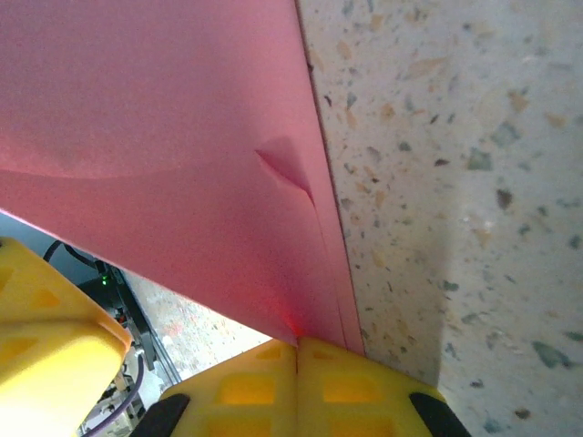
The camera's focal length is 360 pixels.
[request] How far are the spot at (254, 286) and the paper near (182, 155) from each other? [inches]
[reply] about 1.3 inches
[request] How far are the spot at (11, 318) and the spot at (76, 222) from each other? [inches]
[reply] about 0.9 inches
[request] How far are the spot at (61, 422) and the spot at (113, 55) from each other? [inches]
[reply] about 3.0 inches
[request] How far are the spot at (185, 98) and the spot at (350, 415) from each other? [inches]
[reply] about 2.6 inches
